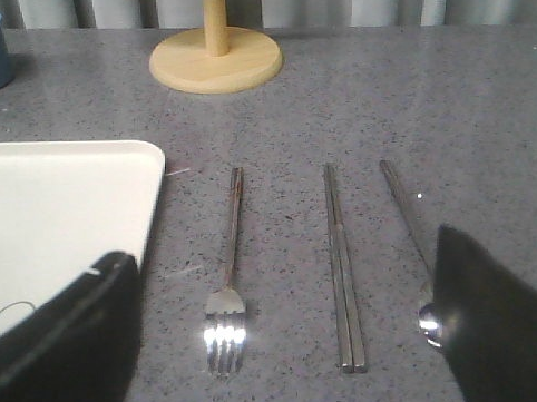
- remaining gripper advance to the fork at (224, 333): 169 millimeters.
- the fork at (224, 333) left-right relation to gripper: Left.
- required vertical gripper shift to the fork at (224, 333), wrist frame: 155 millimeters down.
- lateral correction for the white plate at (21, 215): 199 millimeters left.
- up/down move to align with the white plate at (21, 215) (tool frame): 130 millimeters down.
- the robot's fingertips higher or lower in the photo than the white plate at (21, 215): Lower.
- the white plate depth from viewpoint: 415 millimeters.
